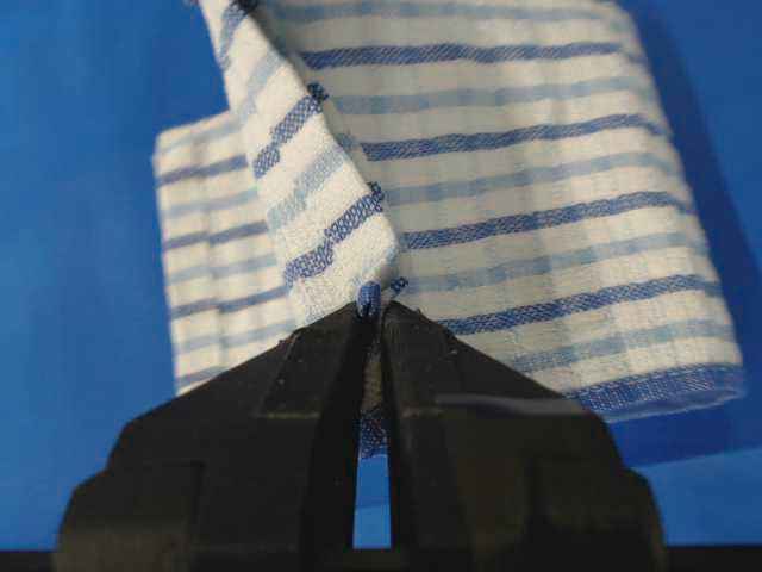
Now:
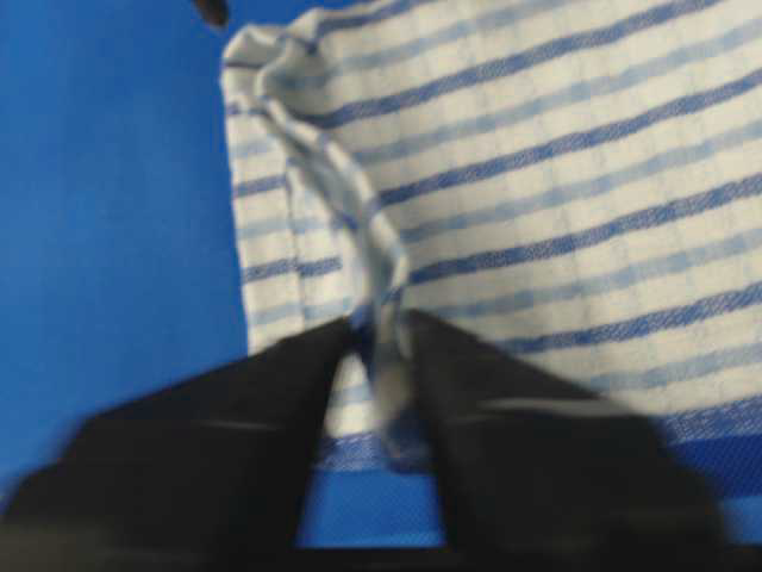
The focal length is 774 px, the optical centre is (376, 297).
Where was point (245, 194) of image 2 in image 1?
[174, 247]
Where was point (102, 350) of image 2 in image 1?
[61, 377]
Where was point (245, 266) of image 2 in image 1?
[173, 305]
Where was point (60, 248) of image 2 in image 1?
[27, 294]
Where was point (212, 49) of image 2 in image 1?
[154, 132]
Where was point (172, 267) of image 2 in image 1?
[119, 308]
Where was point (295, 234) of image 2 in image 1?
[215, 277]
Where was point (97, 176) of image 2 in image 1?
[58, 235]
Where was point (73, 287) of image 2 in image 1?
[38, 326]
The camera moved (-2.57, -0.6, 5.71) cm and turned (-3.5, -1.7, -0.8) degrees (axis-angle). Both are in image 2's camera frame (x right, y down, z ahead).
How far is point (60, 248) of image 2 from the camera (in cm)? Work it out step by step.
In image 1: (27, 294)
Lens distortion: small
Corrected for the turn = (27, 294) rotated by (3.5, 1.7, 0.8) degrees = (54, 242)
Parallax in x = 54 - 60 = -6 px, too small to triangulate
Estimated depth ≈ 25.0 cm
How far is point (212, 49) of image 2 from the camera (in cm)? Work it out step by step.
In image 1: (154, 132)
Lens distortion: small
Corrected for the turn = (154, 132) rotated by (3.5, 1.7, 0.8) degrees = (178, 80)
Parallax in x = 178 - 212 = -34 px
Pixels from centre = 178 - 376 = -198 px
Depth = (focal length × move right - pixels from centre × move ahead) / parallax = (774 × (-2.57) - (-198) × 5.71) / (-34) = (-1989.18 - (-1130.58)) / (-34) = -858.6 / (-34) = 25.3 cm
